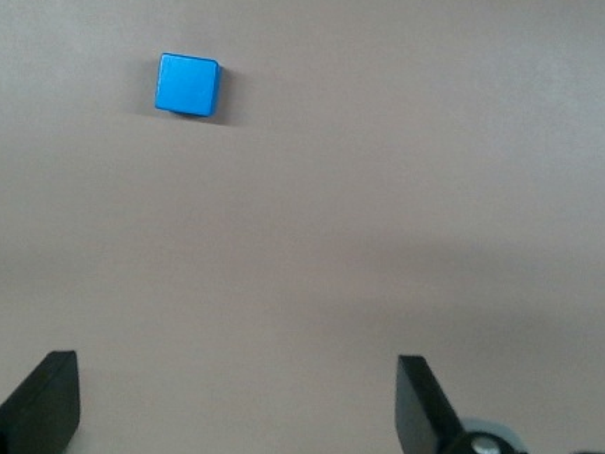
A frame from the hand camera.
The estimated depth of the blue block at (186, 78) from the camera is 475 millimeters.
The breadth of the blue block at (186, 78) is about 51 millimeters.
